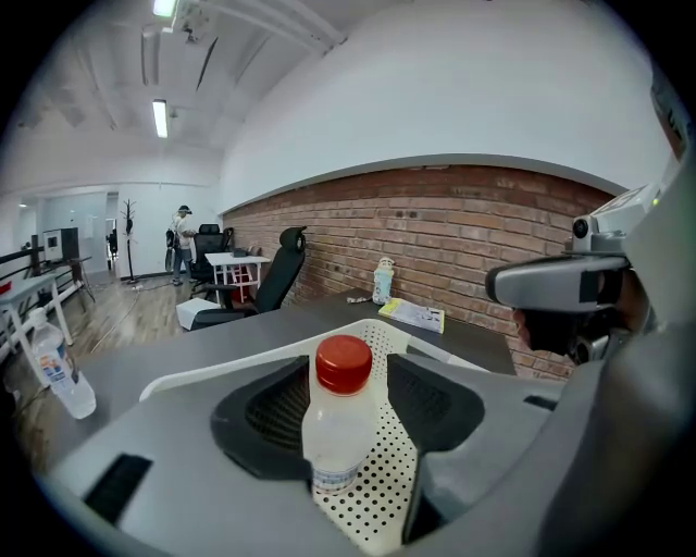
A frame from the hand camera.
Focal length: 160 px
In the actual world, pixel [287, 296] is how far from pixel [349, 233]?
about 950 millimetres
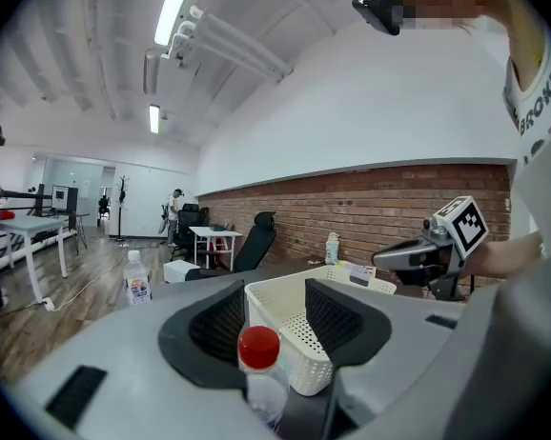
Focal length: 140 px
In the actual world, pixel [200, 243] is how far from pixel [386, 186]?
about 2732 millimetres
